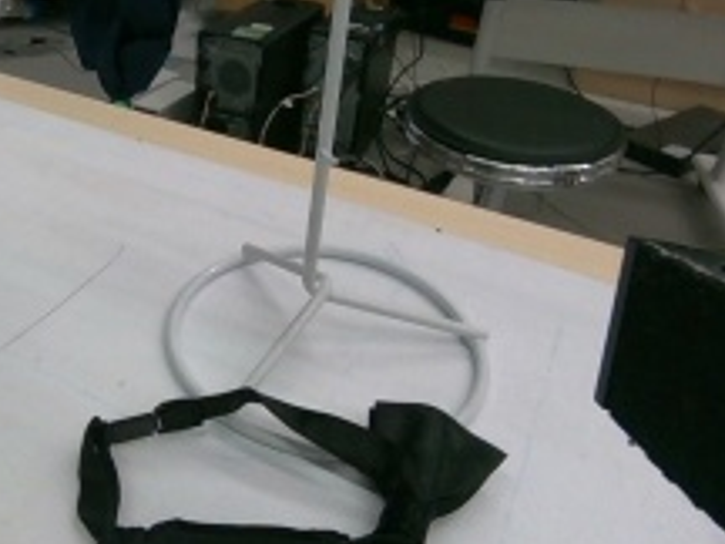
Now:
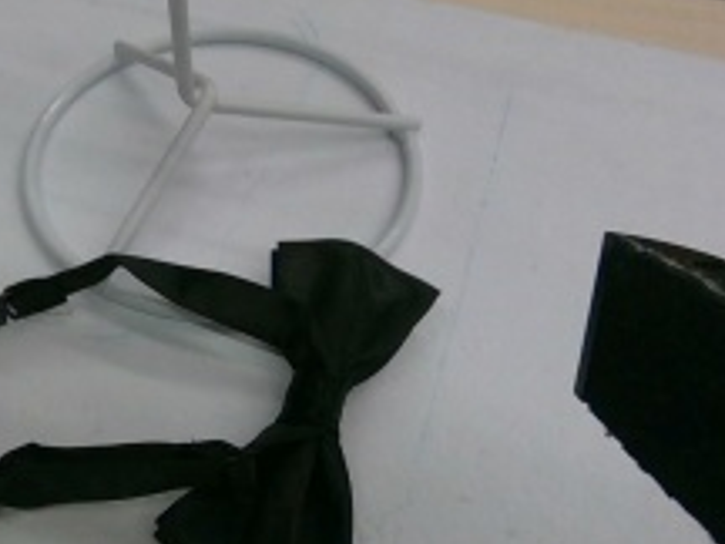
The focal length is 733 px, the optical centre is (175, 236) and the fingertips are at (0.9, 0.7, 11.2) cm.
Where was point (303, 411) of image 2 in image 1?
[397, 524]
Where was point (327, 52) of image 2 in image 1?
[413, 273]
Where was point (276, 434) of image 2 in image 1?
[376, 537]
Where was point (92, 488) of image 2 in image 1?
out of view
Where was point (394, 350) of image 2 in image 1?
[470, 494]
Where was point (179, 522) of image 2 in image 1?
out of view
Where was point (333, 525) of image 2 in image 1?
out of view
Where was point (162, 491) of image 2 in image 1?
out of view
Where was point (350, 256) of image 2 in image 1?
[435, 417]
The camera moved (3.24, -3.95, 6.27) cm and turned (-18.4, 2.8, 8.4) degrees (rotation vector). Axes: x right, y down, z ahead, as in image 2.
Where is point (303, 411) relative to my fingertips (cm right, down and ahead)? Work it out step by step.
Match in image 1: (397, 524)
Lens distortion: small
With the camera's turn undone = (397, 524) rotated by (18.4, -2.8, -8.4) degrees = (366, 244)
Disparity in y = 244 - 411 = -167 px
Pixels from centre = 244 - 236 = 8 px
Depth = (focal length · move down - pixels from centre · move ahead) / disparity = (733 · (-3.95) - 8 · 6.27) / (-167) = (-2895.35 - 50.16) / (-167) = -2945.51 / (-167) = 17.6 cm
Right of the camera = (x - centre x) · depth / focal length = (303 - 175) · 17.6 / 733 = 3.1 cm
Down from the camera = (y - centre y) · depth / focal length = (411 - 236) · 17.6 / 733 = 4.2 cm
Offset = (right, down, depth) - fingertips = (3.1, 4.2, 17.6) - (0.9, 0.7, 11.2) = (2.2, 3.5, 6.4) cm
Between the fingers? no
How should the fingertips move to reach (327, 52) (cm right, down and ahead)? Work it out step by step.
Match in image 1: (413, 273)
Lens distortion: small
With the camera's turn undone = (413, 273) rotated by (18.4, -2.8, -8.4) degrees = (369, 0)
Disparity in y = 0 - 52 = -52 px
Pixels from centre = 0 - 236 = -236 px
Depth = (focal length · move down - pixels from centre · move ahead) / disparity = (733 · (-3.95) - (-236) · 6.27) / (-52) = (-2895.35 - (-1479.72)) / (-52) = -1415.63 / (-52) = 27.2 cm
Right of the camera = (x - centre x) · depth / focal length = (327 - 175) · 27.2 / 733 = 5.6 cm
Down from the camera = (y - centre y) · depth / focal length = (52 - 236) · 27.2 / 733 = -6.8 cm
Offset = (right, down, depth) - fingertips = (5.6, -6.8, 27.2) - (0.9, 0.7, 11.2) = (4.7, -7.5, 16.0) cm
Between the fingers? no
